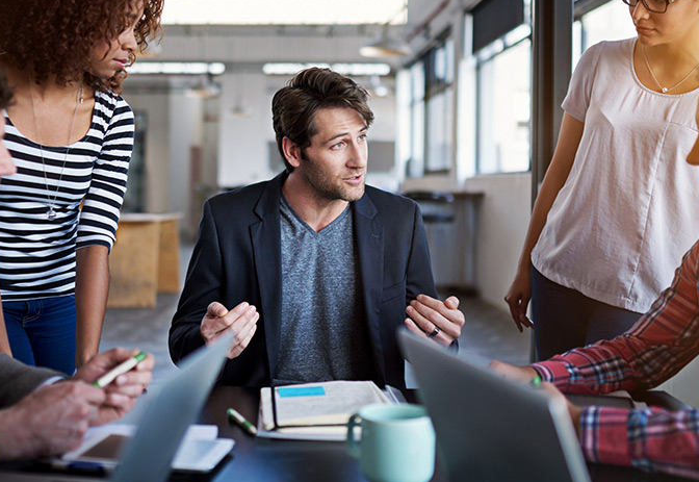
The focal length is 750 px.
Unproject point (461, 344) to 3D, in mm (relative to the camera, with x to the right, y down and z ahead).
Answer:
(743, 684, 5003)

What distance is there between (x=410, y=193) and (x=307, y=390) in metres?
6.21

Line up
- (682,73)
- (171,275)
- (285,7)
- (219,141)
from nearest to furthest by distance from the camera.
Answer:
(682,73)
(171,275)
(285,7)
(219,141)

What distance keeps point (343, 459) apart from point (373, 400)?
22cm

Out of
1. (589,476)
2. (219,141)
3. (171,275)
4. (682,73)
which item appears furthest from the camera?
(219,141)

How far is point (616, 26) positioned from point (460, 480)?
198 inches

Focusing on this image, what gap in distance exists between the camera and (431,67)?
10.7 metres

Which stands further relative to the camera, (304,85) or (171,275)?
(171,275)

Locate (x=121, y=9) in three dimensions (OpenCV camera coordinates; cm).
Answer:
(-47, -47, 155)

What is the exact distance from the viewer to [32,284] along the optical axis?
1.70 m

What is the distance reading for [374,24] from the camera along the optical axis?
36.4 feet

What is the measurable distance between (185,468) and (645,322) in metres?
0.88

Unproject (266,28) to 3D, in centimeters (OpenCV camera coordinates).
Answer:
(-144, -369, 1308)

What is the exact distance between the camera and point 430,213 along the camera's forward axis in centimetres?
762

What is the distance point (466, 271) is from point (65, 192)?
654cm

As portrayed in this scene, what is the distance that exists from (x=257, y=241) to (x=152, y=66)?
12.9 metres

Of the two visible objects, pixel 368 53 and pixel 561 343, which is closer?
pixel 561 343

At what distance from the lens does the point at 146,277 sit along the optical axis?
22.4 ft

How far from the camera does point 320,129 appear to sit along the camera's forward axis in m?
1.92

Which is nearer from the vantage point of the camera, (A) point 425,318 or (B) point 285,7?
(A) point 425,318

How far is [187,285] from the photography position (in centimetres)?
181

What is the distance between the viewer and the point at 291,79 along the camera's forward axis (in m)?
2.01

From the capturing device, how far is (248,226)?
1.83 m
